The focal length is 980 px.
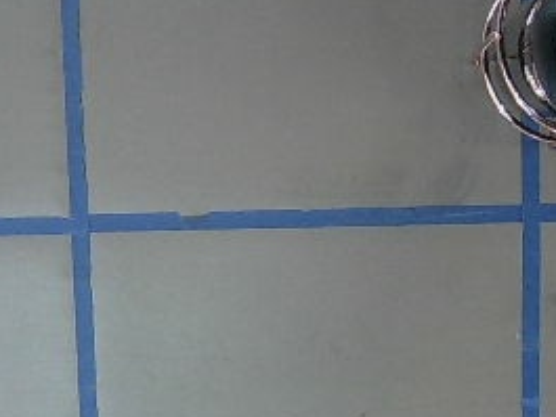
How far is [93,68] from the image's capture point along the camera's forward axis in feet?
1.778

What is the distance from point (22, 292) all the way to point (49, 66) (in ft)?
0.408

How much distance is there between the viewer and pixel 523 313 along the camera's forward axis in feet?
1.711

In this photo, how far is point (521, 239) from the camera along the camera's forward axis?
1.708 feet

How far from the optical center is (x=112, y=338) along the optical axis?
0.545m

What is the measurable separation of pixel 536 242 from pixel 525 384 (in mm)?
79

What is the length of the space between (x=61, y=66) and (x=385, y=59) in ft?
0.569

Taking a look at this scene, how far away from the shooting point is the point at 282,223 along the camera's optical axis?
53.4 centimetres

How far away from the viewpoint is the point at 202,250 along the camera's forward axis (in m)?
0.539

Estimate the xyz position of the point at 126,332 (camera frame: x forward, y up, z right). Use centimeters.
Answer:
(54.4, -6.9, -8.3)

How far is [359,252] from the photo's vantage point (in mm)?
530

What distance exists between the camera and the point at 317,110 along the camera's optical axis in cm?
53.0

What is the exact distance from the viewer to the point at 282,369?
1.758 feet

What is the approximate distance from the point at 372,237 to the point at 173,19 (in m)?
0.158

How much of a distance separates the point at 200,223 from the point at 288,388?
10.3 cm

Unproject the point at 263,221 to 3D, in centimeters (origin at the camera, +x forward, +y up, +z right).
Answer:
(53.5, -0.7, -0.8)

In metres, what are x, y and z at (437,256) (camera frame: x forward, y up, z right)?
(0.525, -0.026, 0.086)

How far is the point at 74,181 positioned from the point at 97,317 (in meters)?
0.076
